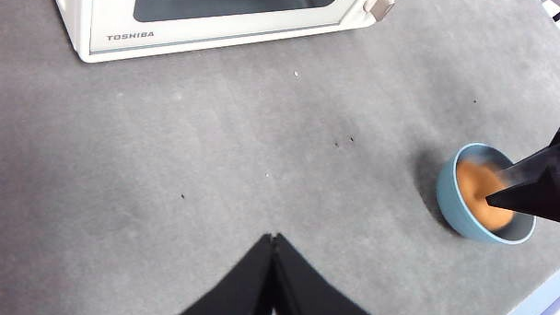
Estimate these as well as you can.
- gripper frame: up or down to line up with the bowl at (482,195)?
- down
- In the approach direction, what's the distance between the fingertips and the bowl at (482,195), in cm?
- approximately 32 centimetres
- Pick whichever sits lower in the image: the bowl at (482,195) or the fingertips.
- the fingertips
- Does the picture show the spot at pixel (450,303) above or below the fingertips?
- below
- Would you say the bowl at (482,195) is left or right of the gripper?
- right
